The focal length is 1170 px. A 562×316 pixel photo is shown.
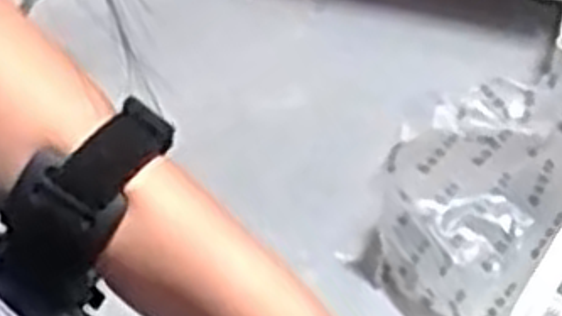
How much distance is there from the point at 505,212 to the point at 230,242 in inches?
9.22

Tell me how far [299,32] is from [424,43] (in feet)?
0.29

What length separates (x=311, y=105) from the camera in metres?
0.77

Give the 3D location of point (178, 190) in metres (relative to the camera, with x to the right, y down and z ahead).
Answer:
(-0.035, 0.011, 0.403)

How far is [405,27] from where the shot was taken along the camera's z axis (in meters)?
0.82

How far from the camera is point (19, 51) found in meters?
0.41

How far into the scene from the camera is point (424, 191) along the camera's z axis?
1.974 ft

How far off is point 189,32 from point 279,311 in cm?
46.9

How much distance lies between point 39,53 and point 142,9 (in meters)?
0.44

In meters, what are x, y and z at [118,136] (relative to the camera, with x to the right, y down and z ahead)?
(-0.055, -0.007, 0.413)

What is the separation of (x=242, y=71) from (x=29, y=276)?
415mm

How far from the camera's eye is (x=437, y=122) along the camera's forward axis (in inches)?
22.56

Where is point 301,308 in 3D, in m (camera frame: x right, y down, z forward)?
(0.007, 0.051, 0.395)

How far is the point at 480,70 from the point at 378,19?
0.312 ft

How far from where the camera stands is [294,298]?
1.294 feet

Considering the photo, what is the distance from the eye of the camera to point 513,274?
1.906 ft

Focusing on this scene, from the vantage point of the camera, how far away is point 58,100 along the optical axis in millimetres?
406

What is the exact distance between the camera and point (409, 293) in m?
0.64
